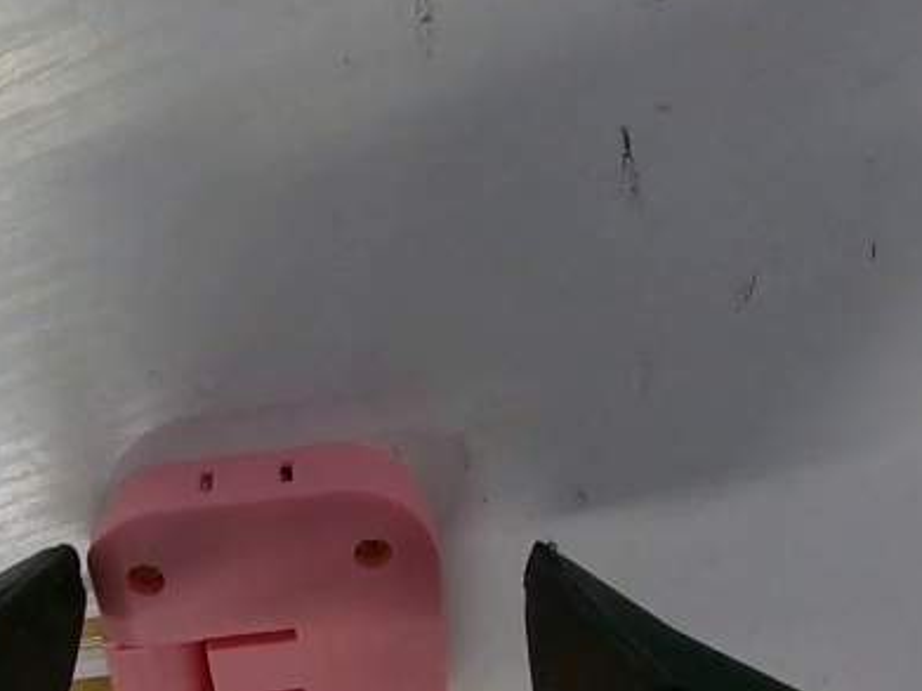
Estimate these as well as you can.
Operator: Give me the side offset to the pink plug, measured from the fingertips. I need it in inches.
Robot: 0.2 left
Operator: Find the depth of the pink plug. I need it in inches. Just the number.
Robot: 5.7
